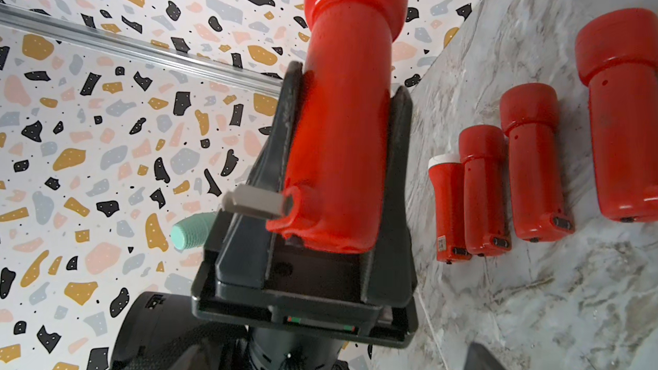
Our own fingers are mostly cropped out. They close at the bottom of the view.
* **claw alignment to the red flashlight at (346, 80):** Right: 0 cm / up: 6 cm.
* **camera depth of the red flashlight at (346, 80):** 12 cm.
